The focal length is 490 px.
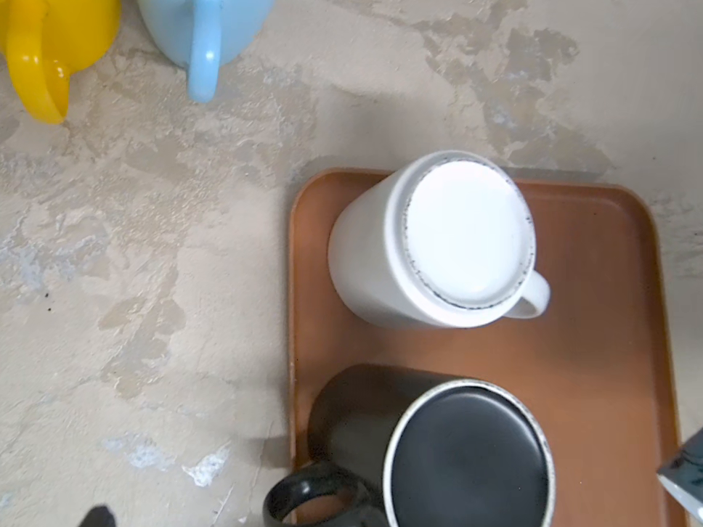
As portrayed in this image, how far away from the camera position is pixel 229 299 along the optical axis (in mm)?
286

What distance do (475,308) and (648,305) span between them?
208mm

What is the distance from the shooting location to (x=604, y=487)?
1.201 ft

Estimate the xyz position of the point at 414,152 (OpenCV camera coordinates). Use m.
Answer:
(0.038, -0.071, 0.346)

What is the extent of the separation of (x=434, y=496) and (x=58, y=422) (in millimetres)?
194

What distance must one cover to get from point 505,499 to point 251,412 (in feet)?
0.45

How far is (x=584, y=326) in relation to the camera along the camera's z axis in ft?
1.24

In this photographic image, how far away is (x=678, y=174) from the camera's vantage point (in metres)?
0.43

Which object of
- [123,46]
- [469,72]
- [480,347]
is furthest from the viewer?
[469,72]

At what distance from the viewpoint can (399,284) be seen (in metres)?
0.24

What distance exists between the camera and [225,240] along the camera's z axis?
28.9 cm

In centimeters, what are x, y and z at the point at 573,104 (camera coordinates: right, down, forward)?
(15.7, -11.0, 40.2)

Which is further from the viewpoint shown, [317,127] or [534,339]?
[534,339]

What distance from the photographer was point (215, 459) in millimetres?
272

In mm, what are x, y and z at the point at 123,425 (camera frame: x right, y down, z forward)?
(-128, 85, 254)

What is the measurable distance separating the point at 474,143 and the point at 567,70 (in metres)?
0.10

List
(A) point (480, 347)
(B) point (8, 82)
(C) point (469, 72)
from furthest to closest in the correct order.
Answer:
(C) point (469, 72), (A) point (480, 347), (B) point (8, 82)

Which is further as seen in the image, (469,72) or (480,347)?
(469,72)

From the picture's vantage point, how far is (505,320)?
354 millimetres

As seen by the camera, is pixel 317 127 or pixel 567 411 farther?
pixel 567 411

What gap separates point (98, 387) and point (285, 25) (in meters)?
0.24

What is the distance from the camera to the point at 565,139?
0.40 metres

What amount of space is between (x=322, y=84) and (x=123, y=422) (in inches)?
9.19
